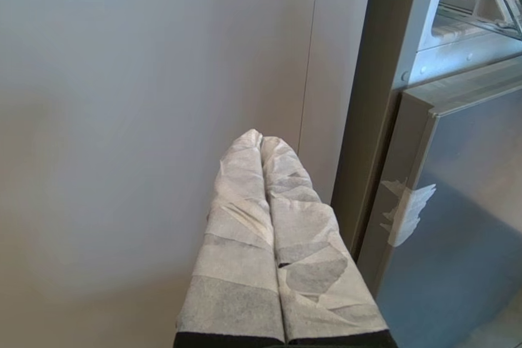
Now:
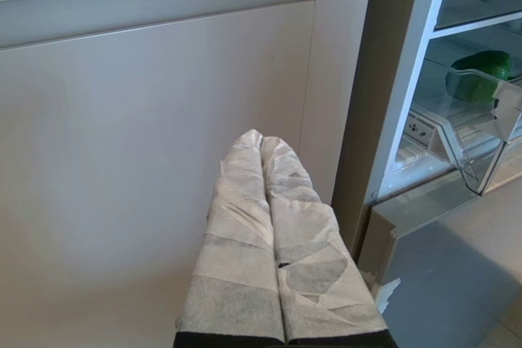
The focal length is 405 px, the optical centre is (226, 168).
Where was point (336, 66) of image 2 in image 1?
out of view
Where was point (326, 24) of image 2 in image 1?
out of view
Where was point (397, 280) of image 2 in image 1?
[432, 187]
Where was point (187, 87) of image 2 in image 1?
out of view
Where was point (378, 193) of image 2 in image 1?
[410, 75]
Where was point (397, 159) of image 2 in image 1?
[433, 33]
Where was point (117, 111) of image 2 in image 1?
out of view
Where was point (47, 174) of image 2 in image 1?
out of view
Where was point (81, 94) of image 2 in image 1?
out of view
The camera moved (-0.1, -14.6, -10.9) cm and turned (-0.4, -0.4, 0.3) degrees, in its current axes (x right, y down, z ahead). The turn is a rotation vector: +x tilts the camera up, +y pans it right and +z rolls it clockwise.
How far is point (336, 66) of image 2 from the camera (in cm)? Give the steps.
Match in image 1: out of view, so can't triangulate
Depth ≈ 43.0 cm
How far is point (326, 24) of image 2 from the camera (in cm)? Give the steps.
Match in image 1: out of view, so can't triangulate
Depth ≈ 39.5 cm
